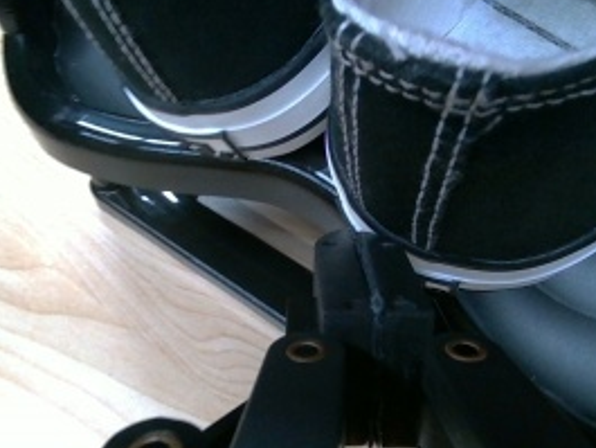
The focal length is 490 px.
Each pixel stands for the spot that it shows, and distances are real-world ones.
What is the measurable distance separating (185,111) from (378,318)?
0.065m

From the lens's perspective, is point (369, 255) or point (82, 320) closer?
point (369, 255)

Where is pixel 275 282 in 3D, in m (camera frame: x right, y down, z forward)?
(-0.011, 0.028, 0.237)

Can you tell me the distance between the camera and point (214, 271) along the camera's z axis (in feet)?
0.791

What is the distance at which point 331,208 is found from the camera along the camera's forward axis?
0.142 m

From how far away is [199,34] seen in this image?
0.094m

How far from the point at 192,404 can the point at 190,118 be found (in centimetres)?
15.0

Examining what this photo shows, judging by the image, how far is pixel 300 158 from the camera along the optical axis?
14.0 centimetres

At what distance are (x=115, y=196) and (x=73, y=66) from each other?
0.089 meters

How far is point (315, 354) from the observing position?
0.235ft

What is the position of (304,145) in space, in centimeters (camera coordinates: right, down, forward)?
(0.2, -2.2, 13.8)

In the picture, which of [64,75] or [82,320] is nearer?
[64,75]

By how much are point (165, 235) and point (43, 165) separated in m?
0.094

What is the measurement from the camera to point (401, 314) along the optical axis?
7.5 cm

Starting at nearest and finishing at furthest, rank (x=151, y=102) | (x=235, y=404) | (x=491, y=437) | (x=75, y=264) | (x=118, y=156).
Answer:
(x=491, y=437) → (x=151, y=102) → (x=118, y=156) → (x=235, y=404) → (x=75, y=264)

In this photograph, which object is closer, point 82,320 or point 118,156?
point 118,156

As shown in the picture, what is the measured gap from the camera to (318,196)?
0.463ft

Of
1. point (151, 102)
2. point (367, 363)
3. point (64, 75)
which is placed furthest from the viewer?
point (64, 75)

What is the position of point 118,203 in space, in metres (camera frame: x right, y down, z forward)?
(-0.093, -0.010, 0.258)

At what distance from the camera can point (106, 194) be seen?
0.851 feet

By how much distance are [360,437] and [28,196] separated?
0.835 ft

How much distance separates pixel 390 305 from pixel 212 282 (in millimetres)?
180

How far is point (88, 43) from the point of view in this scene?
186 mm
